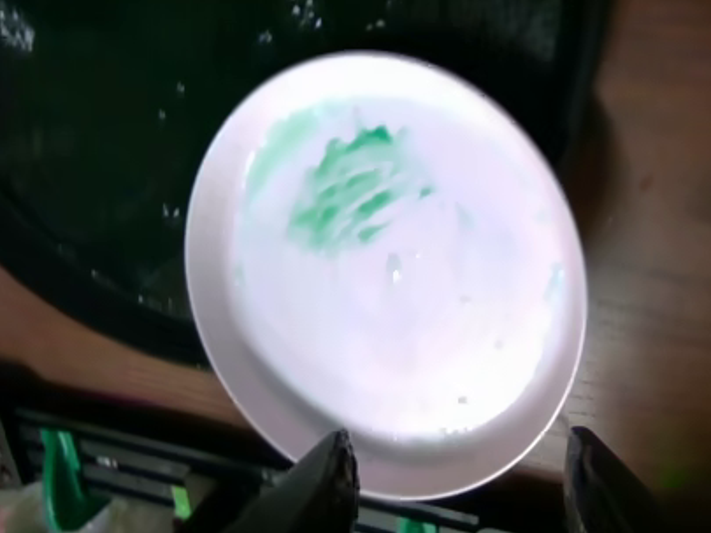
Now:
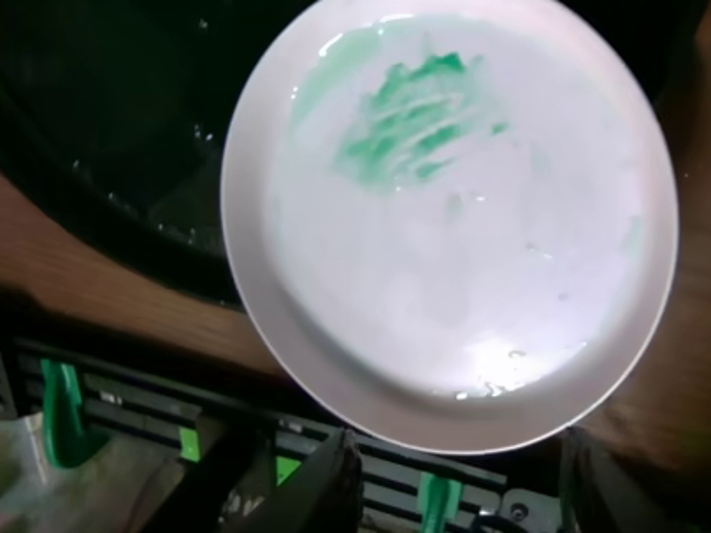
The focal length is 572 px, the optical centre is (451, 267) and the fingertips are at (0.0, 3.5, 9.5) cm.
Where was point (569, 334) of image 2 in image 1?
[508, 378]
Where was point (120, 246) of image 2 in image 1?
[103, 319]
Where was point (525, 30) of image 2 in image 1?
[439, 103]
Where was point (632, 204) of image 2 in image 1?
[551, 253]
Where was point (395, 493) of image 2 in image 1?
out of view
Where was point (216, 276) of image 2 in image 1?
[191, 340]
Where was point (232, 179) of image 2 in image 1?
[195, 249]
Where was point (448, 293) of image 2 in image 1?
[395, 346]
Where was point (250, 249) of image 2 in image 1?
[217, 314]
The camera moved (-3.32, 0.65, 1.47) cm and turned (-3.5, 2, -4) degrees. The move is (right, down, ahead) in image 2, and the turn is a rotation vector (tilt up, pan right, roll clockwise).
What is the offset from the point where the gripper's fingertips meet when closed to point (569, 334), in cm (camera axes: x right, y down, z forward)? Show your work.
Match in image 1: (508, 378)
Lens distortion: small
With the camera's turn undone = (508, 378) rotated by (3.5, -2, 4) degrees = (481, 345)
Parallax in x = 481 − 569 = -88 px
Pixels from centre = 481 − 451 = 30 px
Depth = (focal length × move right − pixels from centre × move ahead) / parallax = (572 × (-3.32) − 30 × 1.47) / (-88) = (-1899.04 − 44.1) / (-88) = -1943.14 / (-88) = 22.1 cm
Right of the camera = (x − centre x) × depth / focal length = (569 − 451) × 22.1 / 572 = 4.6 cm
Down from the camera = (y − centre y) × depth / focal length = (334 − 267) × 22.1 / 572 = 2.6 cm
From the fingertips = (right, down, depth) − fingertips = (4.6, 2.6, 22.1) − (0.0, 3.5, 9.5) = (4.6, -0.9, 12.6) cm
Would closing now pinch that exact spot? no
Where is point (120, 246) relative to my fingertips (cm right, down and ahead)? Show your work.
Match in image 1: (103, 319)
Lens distortion: small
With the camera's turn undone = (103, 319) rotated by (3.5, -2, 4) degrees = (74, 259)
Parallax in x = 74 − 120 = -46 px
Pixels from centre = 74 − 451 = -377 px
Depth = (focal length × move right − pixels from centre × move ahead) / parallax = (572 × (-3.32) − (-377) × 1.47) / (-46) = (-1899.04 − (-554.19)) / (-46) = -1344.85 / (-46) = 29.2 cm
Right of the camera = (x − centre x) × depth / focal length = (120 − 451) × 29.2 / 572 = -16.9 cm
Down from the camera = (y − centre y) × depth / focal length = (246 − 267) × 29.2 / 572 = -1.1 cm
From the fingertips = (right, down, depth) − fingertips = (-16.9, -1.1, 29.2) − (0.0, 3.5, 9.5) = (-16.9, -4.6, 19.7) cm
Would closing now pinch that exact spot? no
